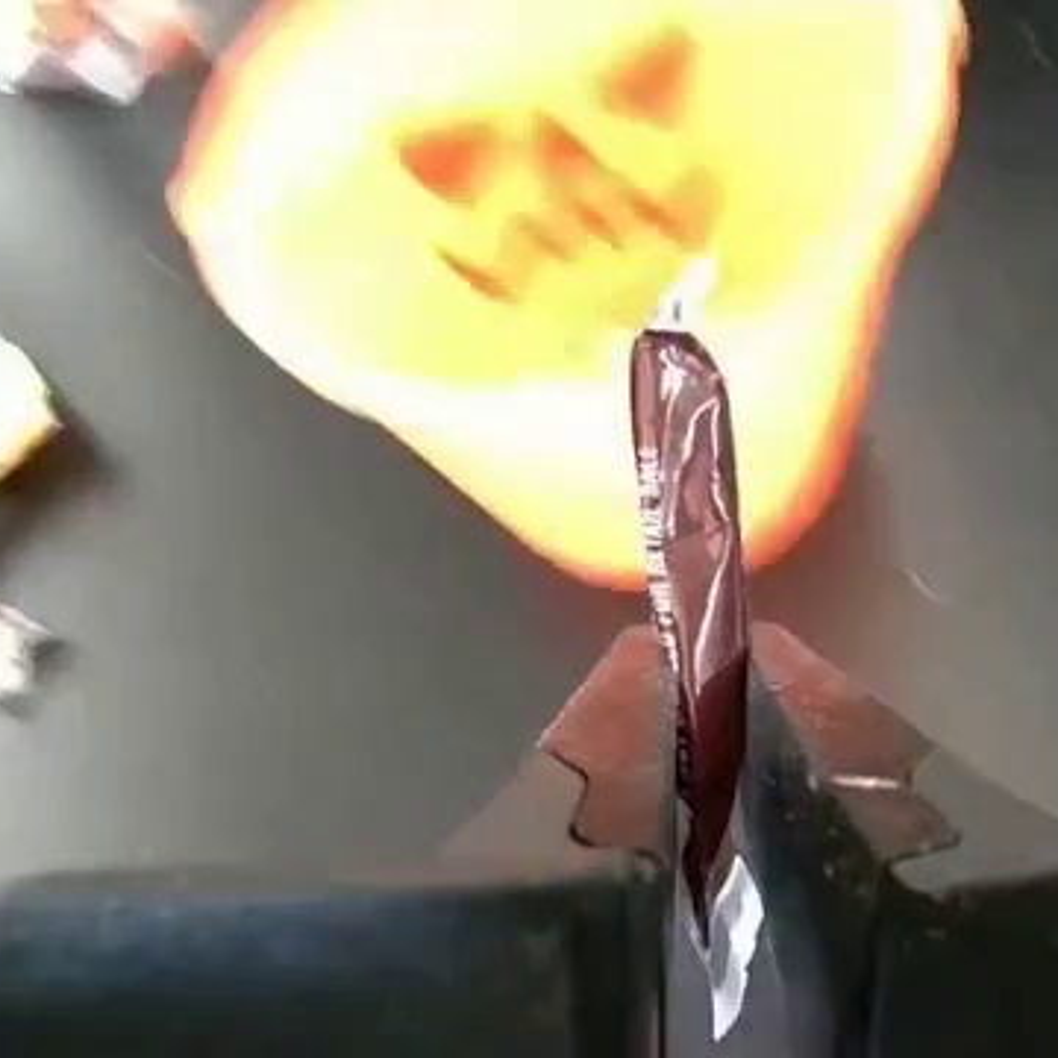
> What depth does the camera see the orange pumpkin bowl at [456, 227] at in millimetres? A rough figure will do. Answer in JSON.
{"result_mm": 267}
